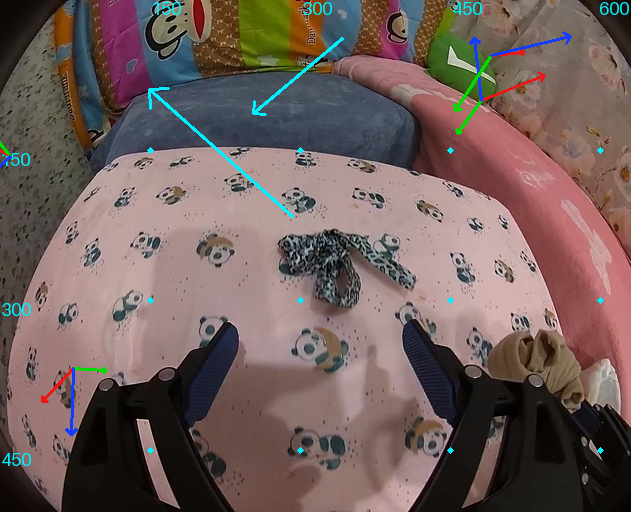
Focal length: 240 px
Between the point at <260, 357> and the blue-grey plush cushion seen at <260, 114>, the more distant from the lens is the blue-grey plush cushion seen at <260, 114>.
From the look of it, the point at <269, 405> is 126 mm from the camera.
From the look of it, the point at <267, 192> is 232 mm from the camera.
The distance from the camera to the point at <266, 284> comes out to 174 mm.
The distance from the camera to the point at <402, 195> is 261 mm.
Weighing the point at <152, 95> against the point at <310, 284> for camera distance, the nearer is the point at <310, 284>.
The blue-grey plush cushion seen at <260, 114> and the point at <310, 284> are 350 mm apart.
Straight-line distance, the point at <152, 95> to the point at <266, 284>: 643 mm.
